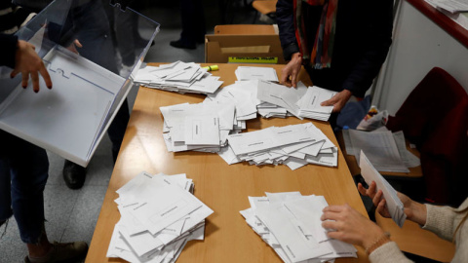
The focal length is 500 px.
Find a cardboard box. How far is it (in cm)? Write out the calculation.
Location: (243, 49)
Endpoints: (205, 48), (282, 50)
Size in pixels = √((282 − 205)² + (50 − 48)²) = 77 px
Physical size ≈ 36.0 cm
Depth = focal length × physical size ÷ size in pixels = 500 × 36.0 ÷ 77 = 233.8 cm
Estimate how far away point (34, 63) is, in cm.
141.7
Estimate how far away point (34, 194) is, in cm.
174.9
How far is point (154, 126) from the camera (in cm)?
175.2
